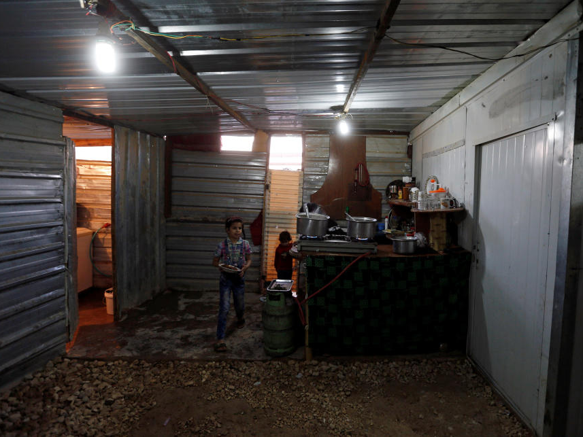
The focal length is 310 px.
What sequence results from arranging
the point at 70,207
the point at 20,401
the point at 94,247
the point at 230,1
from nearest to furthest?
the point at 230,1
the point at 20,401
the point at 70,207
the point at 94,247

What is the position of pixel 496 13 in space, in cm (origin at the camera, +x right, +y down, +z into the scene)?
(172, -173, 255)

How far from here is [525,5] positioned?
2.46 m

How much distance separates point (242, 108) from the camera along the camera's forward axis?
5.31 meters

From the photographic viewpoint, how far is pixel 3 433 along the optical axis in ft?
10.6

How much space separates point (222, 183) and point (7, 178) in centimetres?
408

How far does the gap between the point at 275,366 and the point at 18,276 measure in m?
3.56

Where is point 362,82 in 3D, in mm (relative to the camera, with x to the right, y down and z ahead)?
(916, -1755, 3984)

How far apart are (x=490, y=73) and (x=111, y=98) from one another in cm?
499

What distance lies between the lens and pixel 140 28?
2663 millimetres

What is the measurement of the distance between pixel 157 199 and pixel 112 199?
4.74ft

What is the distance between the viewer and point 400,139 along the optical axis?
277 inches

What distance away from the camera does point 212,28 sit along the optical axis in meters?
2.75

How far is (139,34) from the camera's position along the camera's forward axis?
8.82ft

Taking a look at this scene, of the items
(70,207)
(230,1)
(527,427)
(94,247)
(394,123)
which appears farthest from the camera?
(94,247)

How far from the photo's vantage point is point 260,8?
2469 mm

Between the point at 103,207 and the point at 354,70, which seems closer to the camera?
the point at 354,70

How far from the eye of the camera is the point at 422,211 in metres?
4.49

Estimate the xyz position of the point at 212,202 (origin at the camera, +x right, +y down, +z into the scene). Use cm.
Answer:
(-191, -40, 765)

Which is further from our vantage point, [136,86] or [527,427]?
[136,86]

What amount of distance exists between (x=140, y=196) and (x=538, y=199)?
269 inches

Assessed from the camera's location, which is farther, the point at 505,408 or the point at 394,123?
the point at 394,123

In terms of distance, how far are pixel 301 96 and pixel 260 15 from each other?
2.04 meters
